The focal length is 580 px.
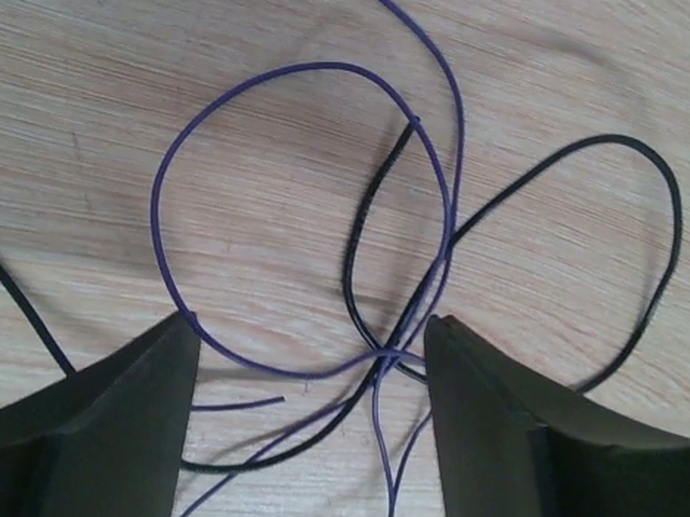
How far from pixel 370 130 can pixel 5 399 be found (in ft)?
0.412

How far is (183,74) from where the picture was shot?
0.142 meters

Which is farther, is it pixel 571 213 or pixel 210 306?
pixel 571 213

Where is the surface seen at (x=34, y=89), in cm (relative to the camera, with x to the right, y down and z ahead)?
(-7.3, -4.0, 13.2)

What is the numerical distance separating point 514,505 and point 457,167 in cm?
11.2

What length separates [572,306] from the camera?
20.9cm

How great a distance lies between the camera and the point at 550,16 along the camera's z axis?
16.9 centimetres

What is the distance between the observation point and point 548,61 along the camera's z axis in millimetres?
174

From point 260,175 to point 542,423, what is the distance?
0.335 ft

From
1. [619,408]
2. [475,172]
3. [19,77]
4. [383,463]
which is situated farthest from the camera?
[619,408]

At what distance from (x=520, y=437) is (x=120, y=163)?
0.373 ft

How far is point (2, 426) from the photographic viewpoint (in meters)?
0.072

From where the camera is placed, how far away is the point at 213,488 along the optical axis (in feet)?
0.606

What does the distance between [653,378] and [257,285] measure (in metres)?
0.168

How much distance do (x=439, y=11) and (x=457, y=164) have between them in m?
0.043

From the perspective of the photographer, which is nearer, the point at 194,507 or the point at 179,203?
the point at 179,203

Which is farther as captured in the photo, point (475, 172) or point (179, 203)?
point (475, 172)

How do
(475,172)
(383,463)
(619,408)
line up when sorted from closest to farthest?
(475,172) → (383,463) → (619,408)

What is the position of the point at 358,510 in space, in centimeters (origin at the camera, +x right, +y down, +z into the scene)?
(0.5, 9.1, 20.8)

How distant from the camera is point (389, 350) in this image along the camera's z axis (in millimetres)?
187

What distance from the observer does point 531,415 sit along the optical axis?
83mm

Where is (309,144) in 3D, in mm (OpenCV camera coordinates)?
(-10, -31, 158)

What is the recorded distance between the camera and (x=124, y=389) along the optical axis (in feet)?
0.299
